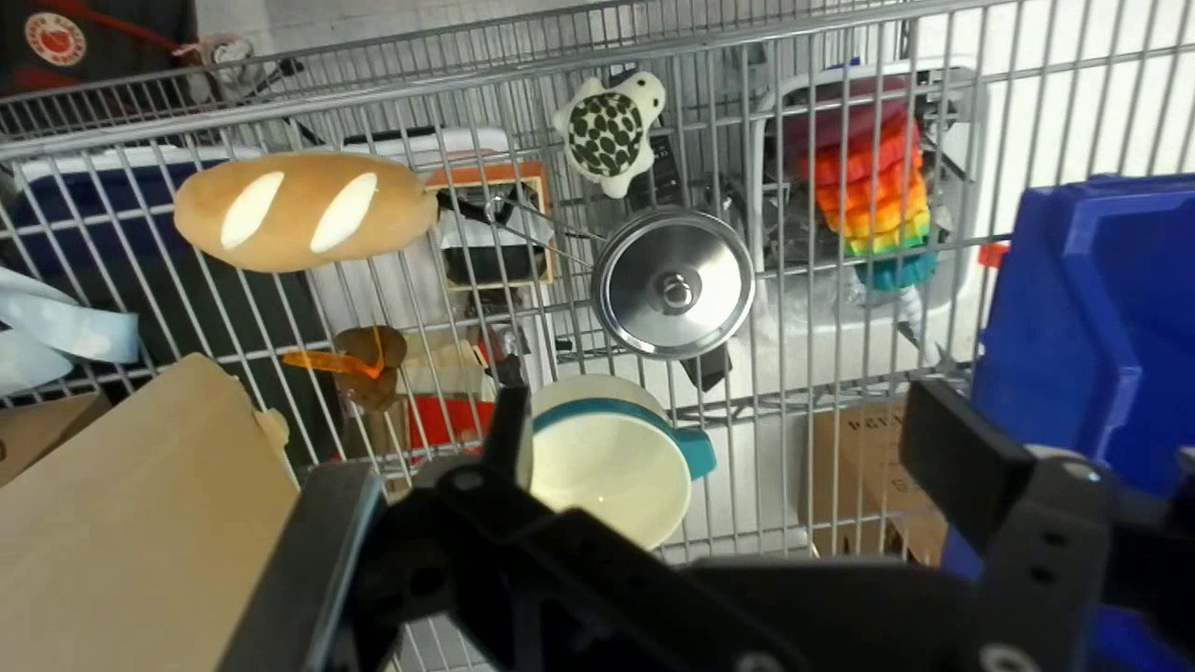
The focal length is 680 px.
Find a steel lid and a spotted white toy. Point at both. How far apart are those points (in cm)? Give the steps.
Steel lid: at (674, 276), depth: about 40.8 cm
Spotted white toy: at (603, 119), depth: about 37.2 cm
Gap across the image: about 9.3 cm
Depth gap = 40.8 - 37.2 = 3.6 cm
Distance = sqrt(gap across the image^2 + depth gap^2) = sqrt(9.3^2 + 3.6^2) = 10.0 cm
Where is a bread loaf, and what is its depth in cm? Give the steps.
Position in the image: (284, 213)
Edges: (297, 153), (313, 265)
Apparent span = sqrt((313 - 297)^2 + (265 - 153)^2) = 113 px
Real span: about 5.9 cm
Depth = focal length * real span / apparent span = 680 * 5.9 / 113 = 35.5 cm
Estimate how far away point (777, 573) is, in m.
0.096
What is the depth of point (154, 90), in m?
0.954
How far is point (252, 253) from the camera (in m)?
0.367
